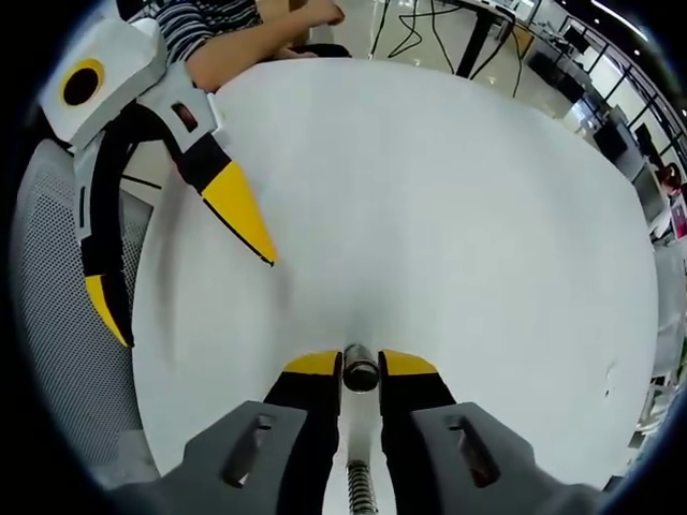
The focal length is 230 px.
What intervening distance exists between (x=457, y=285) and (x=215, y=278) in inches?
6.96

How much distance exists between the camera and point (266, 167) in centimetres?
17.4

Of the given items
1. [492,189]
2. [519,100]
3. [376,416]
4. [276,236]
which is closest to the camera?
[376,416]

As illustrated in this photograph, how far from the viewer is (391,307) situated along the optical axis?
0.14 meters

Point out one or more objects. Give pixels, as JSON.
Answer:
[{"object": "spring", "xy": [359, 488]}]

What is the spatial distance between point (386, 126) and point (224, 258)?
185 millimetres

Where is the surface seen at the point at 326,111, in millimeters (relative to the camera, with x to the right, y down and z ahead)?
(-26, -145, 198)

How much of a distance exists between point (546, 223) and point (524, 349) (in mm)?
132

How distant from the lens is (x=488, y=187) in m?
0.18

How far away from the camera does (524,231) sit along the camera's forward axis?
0.549 feet

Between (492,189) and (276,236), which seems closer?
(276,236)

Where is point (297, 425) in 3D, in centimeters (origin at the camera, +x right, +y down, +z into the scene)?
(-1.5, 4.8, 4.9)

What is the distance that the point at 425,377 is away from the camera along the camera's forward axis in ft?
0.25

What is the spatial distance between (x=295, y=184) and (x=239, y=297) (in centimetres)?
9.6

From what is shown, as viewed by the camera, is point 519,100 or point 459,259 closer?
point 459,259

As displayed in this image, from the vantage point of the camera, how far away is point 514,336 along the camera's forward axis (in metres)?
0.14

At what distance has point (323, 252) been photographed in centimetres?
15.4

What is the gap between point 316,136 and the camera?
0.19m
